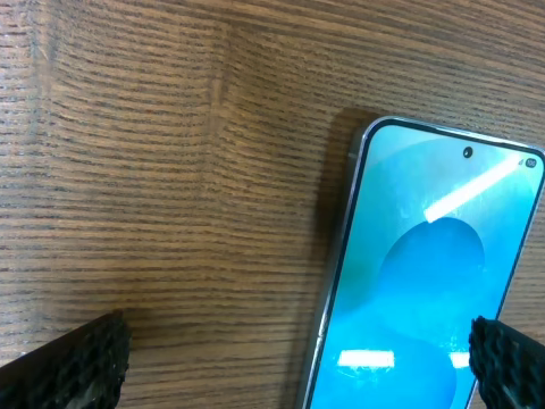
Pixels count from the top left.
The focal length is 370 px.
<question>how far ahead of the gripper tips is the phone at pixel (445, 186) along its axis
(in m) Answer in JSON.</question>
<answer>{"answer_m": 0.031}</answer>
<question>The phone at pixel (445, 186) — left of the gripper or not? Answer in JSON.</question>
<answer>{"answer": false}</answer>
